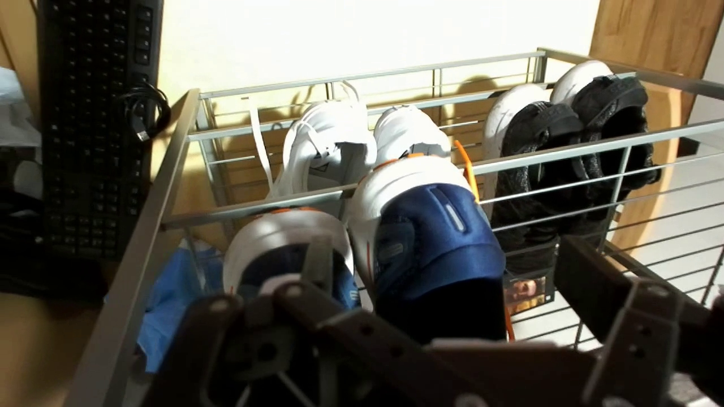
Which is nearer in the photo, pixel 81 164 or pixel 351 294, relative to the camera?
pixel 351 294

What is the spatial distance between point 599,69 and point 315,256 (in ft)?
1.744

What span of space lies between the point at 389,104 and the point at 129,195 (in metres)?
0.464

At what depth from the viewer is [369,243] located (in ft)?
0.963

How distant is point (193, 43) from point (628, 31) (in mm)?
1877

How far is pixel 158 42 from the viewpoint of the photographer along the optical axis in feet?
1.955

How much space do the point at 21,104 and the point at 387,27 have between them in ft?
1.973

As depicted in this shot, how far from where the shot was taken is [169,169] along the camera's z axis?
36.4 centimetres

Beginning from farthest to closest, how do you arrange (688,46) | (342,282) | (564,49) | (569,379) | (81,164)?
(688,46), (564,49), (81,164), (342,282), (569,379)

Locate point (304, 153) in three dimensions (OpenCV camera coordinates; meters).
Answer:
(-0.062, -0.052, 0.422)

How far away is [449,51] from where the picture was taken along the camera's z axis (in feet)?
2.376

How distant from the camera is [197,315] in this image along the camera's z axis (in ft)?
0.338

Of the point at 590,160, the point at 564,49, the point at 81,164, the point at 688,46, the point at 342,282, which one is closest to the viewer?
the point at 342,282

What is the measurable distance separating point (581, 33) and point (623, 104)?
0.381 meters

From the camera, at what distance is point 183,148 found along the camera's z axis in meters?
0.424

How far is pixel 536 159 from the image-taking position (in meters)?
0.371

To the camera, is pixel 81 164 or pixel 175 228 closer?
pixel 175 228

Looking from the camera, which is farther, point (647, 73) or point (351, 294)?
point (647, 73)

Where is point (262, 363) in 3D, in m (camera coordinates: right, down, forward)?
(-0.028, 0.044, 0.114)

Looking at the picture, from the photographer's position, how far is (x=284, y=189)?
17.86 inches

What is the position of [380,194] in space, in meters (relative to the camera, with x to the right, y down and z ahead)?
(0.010, -0.007, 0.281)

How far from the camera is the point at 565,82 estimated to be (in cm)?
53.4

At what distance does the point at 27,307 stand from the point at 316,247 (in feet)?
3.076
